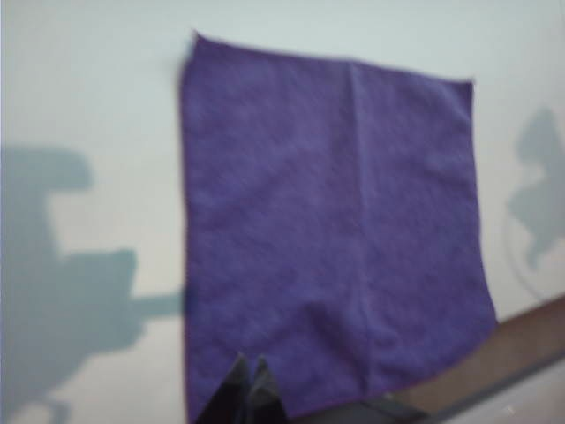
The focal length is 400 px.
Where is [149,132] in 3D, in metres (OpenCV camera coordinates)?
(-0.100, -0.058, 0.287)

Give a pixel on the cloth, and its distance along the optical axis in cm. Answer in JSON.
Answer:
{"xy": [335, 222], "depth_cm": 34.1}

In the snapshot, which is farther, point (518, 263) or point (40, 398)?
point (518, 263)

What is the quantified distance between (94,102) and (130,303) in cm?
13.8

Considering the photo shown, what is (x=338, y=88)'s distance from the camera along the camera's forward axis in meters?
0.355

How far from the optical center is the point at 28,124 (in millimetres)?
256

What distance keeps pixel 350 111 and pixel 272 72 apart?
0.257ft

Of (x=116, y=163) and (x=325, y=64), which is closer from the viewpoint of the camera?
(x=116, y=163)

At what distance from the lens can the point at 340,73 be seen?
1.172 ft

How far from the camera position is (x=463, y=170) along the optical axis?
0.410 metres

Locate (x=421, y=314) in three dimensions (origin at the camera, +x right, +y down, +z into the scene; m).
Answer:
(0.122, 0.094, 0.374)

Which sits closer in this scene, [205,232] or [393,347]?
[205,232]

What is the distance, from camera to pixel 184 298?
286mm

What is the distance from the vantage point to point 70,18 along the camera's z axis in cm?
27.3

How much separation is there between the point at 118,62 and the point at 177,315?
0.183 m

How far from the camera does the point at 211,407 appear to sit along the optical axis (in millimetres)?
79

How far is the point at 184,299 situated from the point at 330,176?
15.6 centimetres

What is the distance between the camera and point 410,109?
38.8 centimetres
